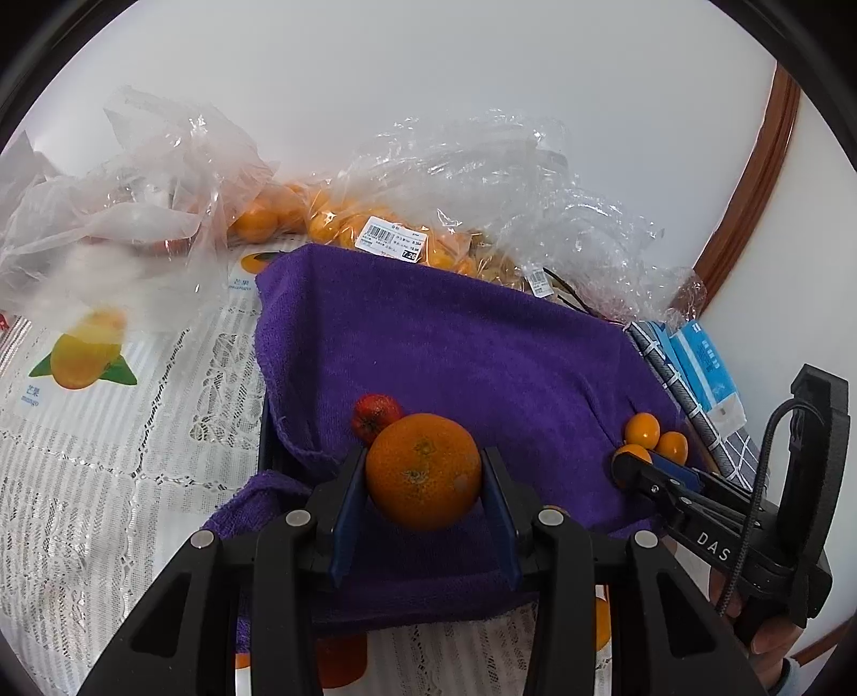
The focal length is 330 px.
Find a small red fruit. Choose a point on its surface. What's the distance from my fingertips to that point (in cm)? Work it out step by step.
Where the fingertips would meet: pixel (422, 457), depth ≈ 13.1 cm
Small red fruit: pixel (375, 415), depth ≈ 14.6 cm
Forward = object depth − fingertip depth = 14.6 − 13.1 = 1.5 cm
Right of the fingertips ≈ -2.1 cm
Down from the fingertips ≈ -1.5 cm
Straight-line distance = √(forward² + right² + down²) = √(1.5² + (-2.1)² + (-1.5)²) = 3.0 cm
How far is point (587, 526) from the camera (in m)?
0.162
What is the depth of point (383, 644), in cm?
9.5
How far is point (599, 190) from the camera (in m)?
0.371
